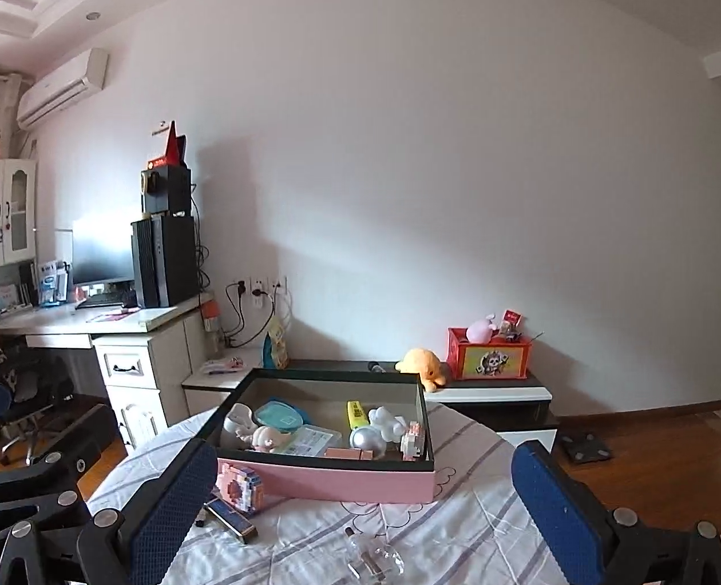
more remote of pixel <519, 438> and pixel <654, 285>: pixel <654, 285>
more remote of pixel <147, 540> and pixel <146, 288>: pixel <146, 288>
Euclidean distance pixel <219, 347> to pixel <519, 438>: 1.4 m
dist pixel <266, 107> to pixel <146, 288>: 1.0 m
estimated depth of pixel <252, 265>: 1.6 m
direct distance pixel <147, 540>–pixel <654, 285>: 2.2 m
